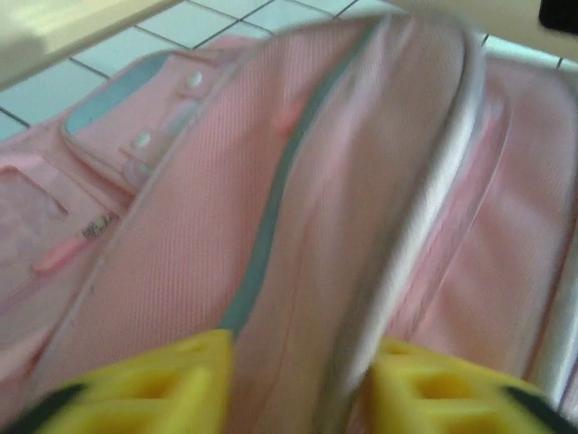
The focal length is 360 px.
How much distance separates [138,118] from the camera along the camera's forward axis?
27.1 centimetres

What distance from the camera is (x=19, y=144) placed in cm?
26.1

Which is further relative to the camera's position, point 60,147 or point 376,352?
point 60,147

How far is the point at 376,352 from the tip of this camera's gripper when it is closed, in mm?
24

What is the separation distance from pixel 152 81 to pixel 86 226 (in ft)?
0.466

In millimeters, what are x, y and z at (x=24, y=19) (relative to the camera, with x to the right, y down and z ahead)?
(-291, -221, 392)

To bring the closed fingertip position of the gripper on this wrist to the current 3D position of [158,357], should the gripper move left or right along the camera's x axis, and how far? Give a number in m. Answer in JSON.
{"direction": "left", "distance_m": 0.029}

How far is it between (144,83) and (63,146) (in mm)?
84

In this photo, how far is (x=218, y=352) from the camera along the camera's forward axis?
79 mm

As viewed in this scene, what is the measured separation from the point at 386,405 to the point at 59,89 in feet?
1.447

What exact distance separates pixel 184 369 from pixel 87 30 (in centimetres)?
52.2

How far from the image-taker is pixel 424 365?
0.235 feet

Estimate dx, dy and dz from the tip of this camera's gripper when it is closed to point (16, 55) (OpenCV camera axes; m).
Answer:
(-0.306, -0.218, 0.304)

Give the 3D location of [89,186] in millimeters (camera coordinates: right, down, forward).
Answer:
(-131, -21, 235)

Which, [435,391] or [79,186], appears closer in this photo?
[435,391]

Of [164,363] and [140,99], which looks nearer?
[164,363]

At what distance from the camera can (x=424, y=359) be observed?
0.074 metres

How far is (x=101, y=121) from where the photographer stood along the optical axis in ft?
0.889

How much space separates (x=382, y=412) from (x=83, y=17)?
545 millimetres

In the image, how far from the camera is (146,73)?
0.994 feet

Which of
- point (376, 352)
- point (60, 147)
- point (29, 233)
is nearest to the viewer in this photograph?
point (376, 352)

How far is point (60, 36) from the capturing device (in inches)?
16.84

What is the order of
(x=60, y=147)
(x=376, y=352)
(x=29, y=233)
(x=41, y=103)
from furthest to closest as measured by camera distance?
(x=41, y=103) > (x=60, y=147) > (x=29, y=233) > (x=376, y=352)

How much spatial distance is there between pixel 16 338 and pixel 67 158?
0.128 m

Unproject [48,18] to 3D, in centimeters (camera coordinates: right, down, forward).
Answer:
(-27.7, -23.2, 41.0)

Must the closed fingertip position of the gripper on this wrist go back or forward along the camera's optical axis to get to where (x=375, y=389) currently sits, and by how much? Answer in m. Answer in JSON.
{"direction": "back", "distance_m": 0.019}

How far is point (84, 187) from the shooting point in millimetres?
235
